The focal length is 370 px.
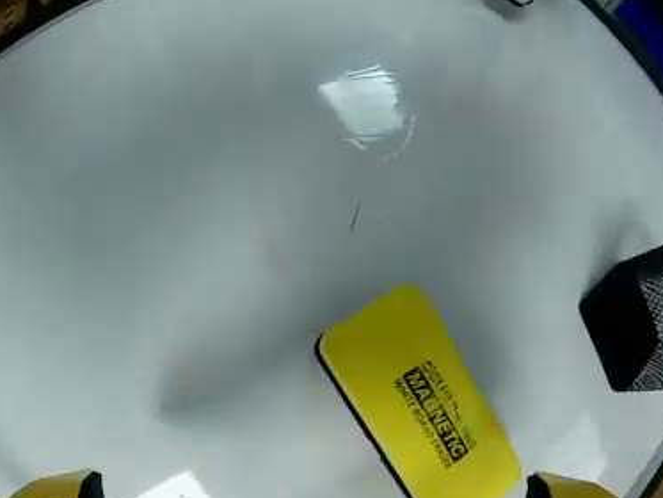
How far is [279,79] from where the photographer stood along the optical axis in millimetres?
216

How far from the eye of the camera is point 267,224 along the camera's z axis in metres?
0.182

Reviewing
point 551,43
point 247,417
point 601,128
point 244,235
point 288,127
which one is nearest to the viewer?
point 247,417

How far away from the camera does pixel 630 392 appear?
0.184m

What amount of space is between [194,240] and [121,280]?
0.041m

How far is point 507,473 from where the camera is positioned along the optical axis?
0.434 ft

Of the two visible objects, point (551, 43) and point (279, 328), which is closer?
point (279, 328)

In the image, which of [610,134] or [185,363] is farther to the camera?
[610,134]

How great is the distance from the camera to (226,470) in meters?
0.139

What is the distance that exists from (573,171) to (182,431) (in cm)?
30.0

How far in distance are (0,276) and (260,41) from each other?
21.9 centimetres

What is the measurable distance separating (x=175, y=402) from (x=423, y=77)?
247 mm

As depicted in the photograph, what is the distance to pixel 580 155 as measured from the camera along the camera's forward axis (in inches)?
9.59

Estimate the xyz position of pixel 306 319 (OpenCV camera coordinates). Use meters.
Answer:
(-0.011, 0.032, 0.169)

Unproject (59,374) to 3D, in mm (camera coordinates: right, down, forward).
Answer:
(-134, 55, 140)

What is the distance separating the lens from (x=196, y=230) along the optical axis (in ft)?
0.576

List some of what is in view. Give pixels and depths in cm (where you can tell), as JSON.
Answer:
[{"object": "eraser", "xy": [418, 402], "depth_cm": 13.8}, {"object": "mesh holder", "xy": [662, 310]}]

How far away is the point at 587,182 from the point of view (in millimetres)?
235
